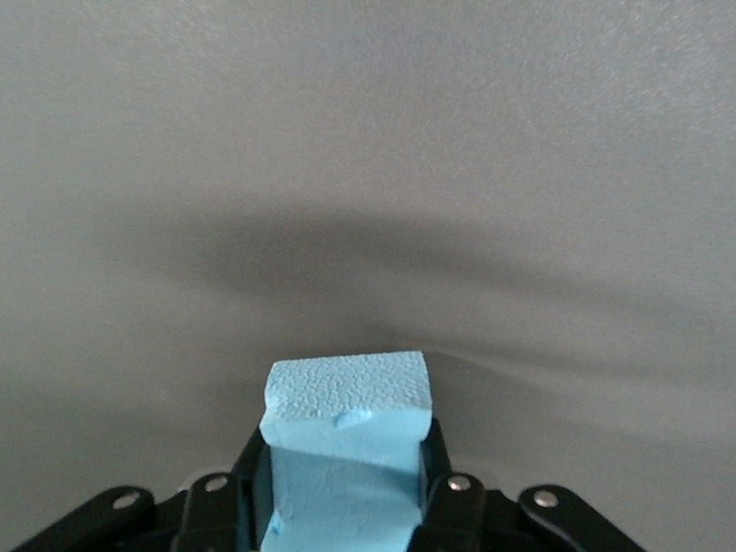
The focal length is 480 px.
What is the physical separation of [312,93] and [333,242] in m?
0.058

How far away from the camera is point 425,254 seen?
0.189 metres

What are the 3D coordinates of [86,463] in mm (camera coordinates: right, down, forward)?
(-151, 101, 255)

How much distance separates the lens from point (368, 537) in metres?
0.148

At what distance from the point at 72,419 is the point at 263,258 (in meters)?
0.146

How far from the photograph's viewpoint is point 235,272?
0.209 meters

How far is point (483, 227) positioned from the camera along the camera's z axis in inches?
7.17

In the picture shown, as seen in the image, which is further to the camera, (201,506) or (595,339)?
(595,339)

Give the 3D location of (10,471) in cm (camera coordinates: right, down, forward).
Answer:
(-20.2, 11.1, 27.0)

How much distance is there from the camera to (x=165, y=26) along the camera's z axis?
0.190 m

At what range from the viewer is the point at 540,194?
0.574ft

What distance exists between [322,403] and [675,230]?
0.136 m

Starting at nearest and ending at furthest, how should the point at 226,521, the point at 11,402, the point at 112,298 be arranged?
the point at 226,521
the point at 112,298
the point at 11,402

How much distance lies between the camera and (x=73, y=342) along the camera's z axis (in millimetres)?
238

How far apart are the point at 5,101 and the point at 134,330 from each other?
0.116m

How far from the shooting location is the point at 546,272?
7.12 inches

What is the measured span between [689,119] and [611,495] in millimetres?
148

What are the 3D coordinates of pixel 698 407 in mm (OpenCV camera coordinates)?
(126, 50, 180)

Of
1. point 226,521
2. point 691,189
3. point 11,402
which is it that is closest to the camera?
point 226,521

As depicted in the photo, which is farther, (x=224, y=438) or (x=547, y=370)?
(x=224, y=438)

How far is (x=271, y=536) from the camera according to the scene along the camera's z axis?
145 millimetres

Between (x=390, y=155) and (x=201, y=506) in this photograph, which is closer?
(x=201, y=506)

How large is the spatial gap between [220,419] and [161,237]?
0.090 metres
